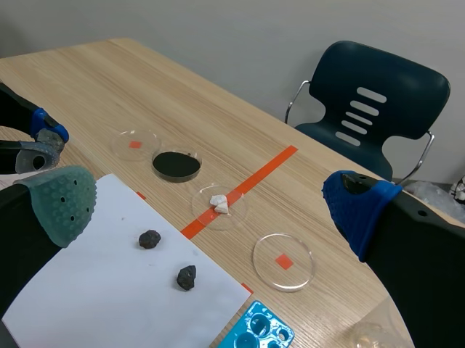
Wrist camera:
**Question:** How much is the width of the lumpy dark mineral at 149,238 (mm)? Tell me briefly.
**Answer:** The width of the lumpy dark mineral at 149,238 is 27 millimeters.

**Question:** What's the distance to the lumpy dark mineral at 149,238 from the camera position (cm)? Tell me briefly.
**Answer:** The camera sees the lumpy dark mineral at 149,238 at a depth of 37 centimeters.

